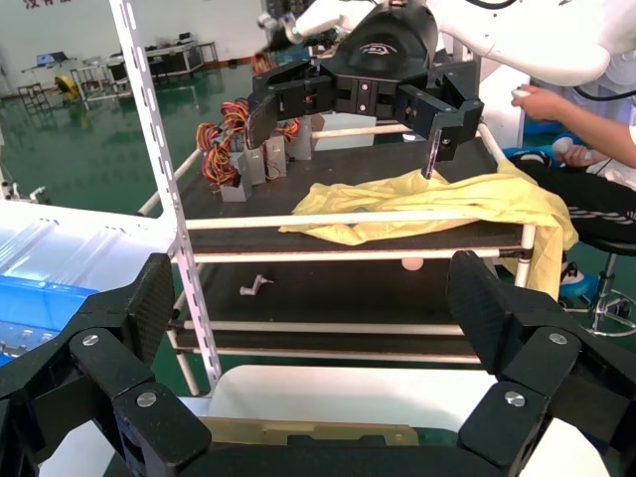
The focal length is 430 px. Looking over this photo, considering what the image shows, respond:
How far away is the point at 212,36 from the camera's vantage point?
18.362ft

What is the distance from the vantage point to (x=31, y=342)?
435 mm

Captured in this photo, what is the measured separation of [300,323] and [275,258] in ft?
1.081

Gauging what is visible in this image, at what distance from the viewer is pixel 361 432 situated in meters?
0.641

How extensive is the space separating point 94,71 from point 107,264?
236.20 inches

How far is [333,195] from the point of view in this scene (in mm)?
1348

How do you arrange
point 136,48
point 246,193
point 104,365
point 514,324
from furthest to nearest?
point 246,193, point 136,48, point 514,324, point 104,365

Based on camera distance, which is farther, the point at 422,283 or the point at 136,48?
the point at 422,283

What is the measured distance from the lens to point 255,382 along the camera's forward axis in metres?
0.779

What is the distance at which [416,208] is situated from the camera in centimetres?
121.8

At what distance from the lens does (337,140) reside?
1.935 metres

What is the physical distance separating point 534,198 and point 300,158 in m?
0.859

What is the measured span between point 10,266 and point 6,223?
0.134m

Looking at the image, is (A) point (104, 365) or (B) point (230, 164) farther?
(B) point (230, 164)

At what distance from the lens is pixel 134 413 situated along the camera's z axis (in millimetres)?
79

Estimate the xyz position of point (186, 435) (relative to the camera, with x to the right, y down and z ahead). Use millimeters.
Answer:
(-24, 35, 75)

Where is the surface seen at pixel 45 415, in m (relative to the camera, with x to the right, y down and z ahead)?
(-0.062, 0.040, 0.092)

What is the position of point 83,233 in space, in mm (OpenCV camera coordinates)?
(-379, -9, 671)

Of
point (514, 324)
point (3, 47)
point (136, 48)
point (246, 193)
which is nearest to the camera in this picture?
point (514, 324)

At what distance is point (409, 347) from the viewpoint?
1.339 m

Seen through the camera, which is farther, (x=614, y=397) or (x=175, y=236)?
(x=175, y=236)

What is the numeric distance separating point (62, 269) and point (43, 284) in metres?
0.174

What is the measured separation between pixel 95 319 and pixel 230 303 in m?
1.489
